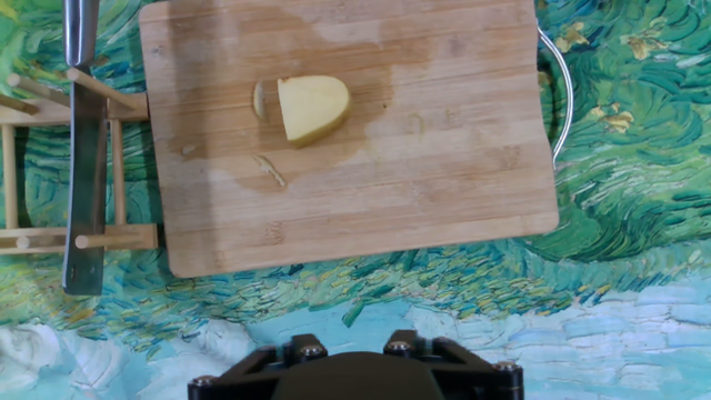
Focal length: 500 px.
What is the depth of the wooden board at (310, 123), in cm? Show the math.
True size ≈ 32.6 cm
Edge pixels: (155, 142), (537, 96)
Size in pixels = sqrt((537 - 155)^2 + (142 - 96)^2) = 385 px
Distance from the camera = focal length * true size / size in pixels = 500 * 32.6 / 385 = 42.3 cm
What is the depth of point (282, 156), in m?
0.426
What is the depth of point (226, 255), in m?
0.429
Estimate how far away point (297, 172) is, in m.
0.427
